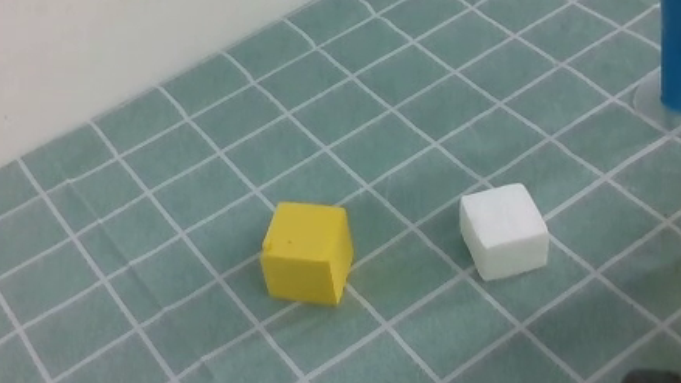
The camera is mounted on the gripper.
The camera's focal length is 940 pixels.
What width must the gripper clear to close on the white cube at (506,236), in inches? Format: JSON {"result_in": 1.5}
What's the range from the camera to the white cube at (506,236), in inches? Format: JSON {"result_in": 17.8}
